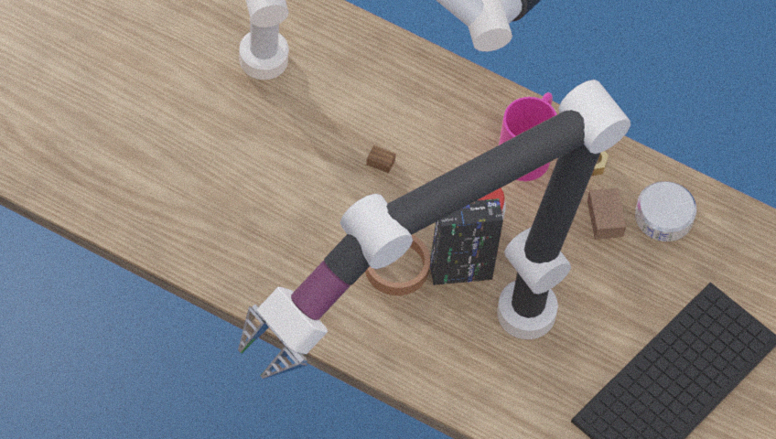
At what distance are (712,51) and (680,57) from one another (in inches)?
2.53

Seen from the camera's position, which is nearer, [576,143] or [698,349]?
[576,143]

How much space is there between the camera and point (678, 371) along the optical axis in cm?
375.1

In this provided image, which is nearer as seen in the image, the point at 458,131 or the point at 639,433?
the point at 639,433

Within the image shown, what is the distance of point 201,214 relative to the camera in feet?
12.646

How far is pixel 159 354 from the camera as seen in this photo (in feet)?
15.747

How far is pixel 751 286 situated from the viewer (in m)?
3.844

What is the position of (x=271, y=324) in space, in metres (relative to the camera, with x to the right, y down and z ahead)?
(-0.144, 0.130, 3.348)

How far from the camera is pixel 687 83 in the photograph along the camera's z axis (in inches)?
202.61

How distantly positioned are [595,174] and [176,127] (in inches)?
24.08

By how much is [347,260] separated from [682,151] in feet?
6.094

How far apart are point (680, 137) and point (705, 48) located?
0.212 m

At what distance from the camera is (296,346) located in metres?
3.335

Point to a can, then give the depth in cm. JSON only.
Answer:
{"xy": [665, 211], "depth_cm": 385.8}

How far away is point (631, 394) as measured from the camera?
3733 millimetres

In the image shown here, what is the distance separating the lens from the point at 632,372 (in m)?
3.747

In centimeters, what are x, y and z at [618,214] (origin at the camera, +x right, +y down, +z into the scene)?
(32.8, -0.7, 385.6)

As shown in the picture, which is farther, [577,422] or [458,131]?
[458,131]
